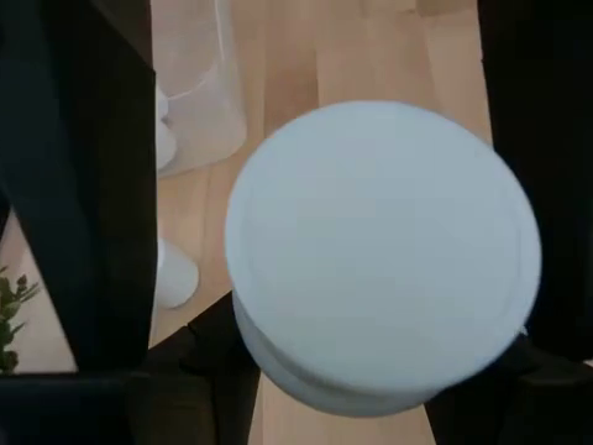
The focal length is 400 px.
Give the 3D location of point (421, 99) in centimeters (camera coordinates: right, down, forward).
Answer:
(9.5, -9.4, 30.4)

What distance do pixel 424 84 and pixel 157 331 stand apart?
0.270 meters

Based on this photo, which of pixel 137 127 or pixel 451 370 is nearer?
pixel 451 370

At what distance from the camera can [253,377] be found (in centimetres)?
7.0

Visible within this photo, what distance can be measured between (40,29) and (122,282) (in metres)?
0.035

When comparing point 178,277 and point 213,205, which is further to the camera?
point 213,205

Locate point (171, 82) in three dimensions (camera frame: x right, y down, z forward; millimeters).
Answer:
(-121, -135, 386)

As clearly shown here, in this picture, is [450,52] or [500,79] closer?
[500,79]

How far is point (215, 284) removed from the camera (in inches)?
10.99

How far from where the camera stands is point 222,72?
27.3 cm

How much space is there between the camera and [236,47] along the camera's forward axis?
15.10 inches

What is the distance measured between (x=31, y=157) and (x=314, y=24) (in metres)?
0.369

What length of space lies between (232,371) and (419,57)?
0.324m

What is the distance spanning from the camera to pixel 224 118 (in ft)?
0.962

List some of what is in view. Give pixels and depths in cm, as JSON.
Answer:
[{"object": "held bottle", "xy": [382, 252], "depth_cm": 5.5}]

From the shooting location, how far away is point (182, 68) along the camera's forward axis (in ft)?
1.275

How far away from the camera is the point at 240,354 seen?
6.4 cm

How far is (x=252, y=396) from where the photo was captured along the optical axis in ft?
0.229
